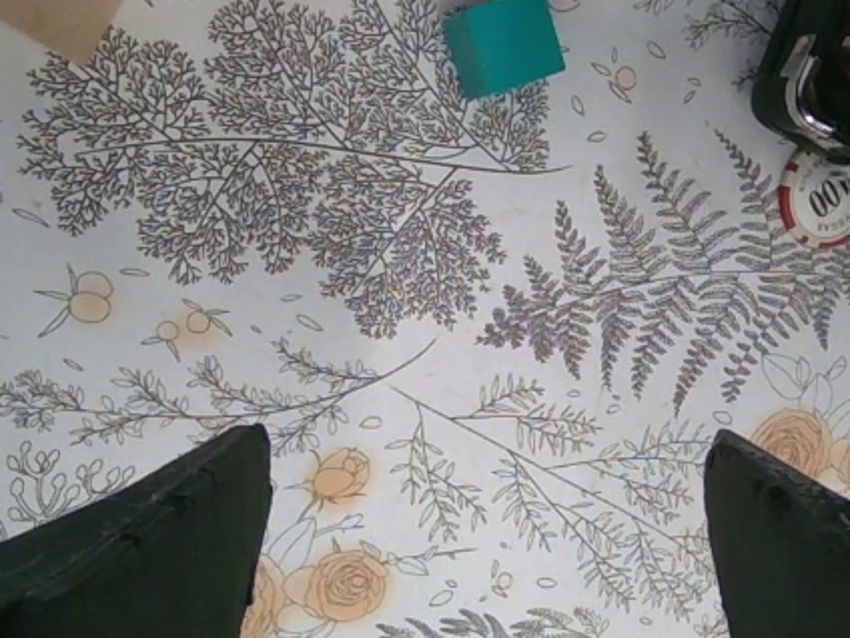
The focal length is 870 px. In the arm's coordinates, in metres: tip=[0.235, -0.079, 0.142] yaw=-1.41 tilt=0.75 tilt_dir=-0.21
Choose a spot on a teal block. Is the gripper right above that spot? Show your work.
Teal block: pixel (504, 39)
Going straight down, the gripper lands at: (351, 318)
Gap right in the image ≈ 0.041 m
Gap up in the image ≈ 0.084 m
Image right, in the arm's axes = (cos(yaw), sin(yaw)) = (cos(-1.41), sin(-1.41)) = (0.160, -0.987)
Image up, in the arm's axes = (-sin(yaw), cos(yaw)) = (0.987, 0.160)
Move = gap right × image right + gap up × image up = 0.041 × (0.160, -0.987) + 0.084 × (0.987, 0.160) = (0.089, -0.027) m
Goal = tip + move = (0.235, -0.079) + (0.089, -0.027) = (0.324, -0.106) m
Distance to move = √(0.089² + (-0.027)²) = 0.093 m
Lined up (within 0.02 m)? 0.093 ≥ 0.02, so no
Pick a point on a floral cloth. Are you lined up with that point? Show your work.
Floral cloth: pixel (13, 265)
Going straight down, the gripper lands at: (351, 318)
Gap right in the image ≈ -0.095 m
Gap up in the image ≈ 0.020 m
Image right, in the arm's axes = (cos(yaw), sin(yaw)) = (cos(-1.41), sin(-1.41)) = (0.160, -0.987)
Image up, in the arm's axes = (-sin(yaw), cos(yaw)) = (0.987, 0.160)
Move = gap right × image right + gap up × image up = -0.095 × (0.160, -0.987) + 0.020 × (0.987, 0.160) = (0.005, 0.097) m
Goal = tip + move = (0.235, -0.079) + (0.005, 0.097) = (0.240, 0.018) m
Distance to move = √(0.005² + 0.097²) = 0.097 m
Lined up (within 0.02 m)? 0.097 ≥ 0.02, so no
